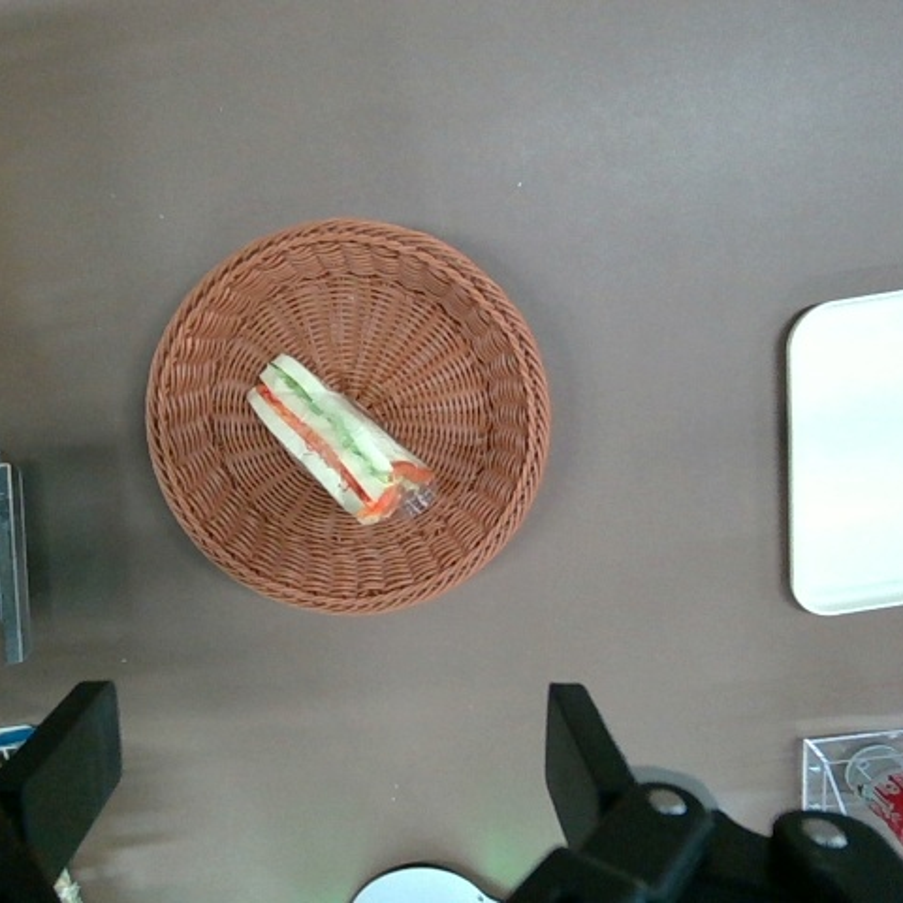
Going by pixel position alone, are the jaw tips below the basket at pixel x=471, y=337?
yes

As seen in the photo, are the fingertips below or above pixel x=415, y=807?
above

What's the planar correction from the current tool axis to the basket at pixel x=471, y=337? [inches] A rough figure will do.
right by 3 and up by 3

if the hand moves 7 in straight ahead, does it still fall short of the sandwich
yes

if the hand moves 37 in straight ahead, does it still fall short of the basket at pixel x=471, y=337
no

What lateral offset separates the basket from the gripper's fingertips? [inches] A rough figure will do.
right by 3

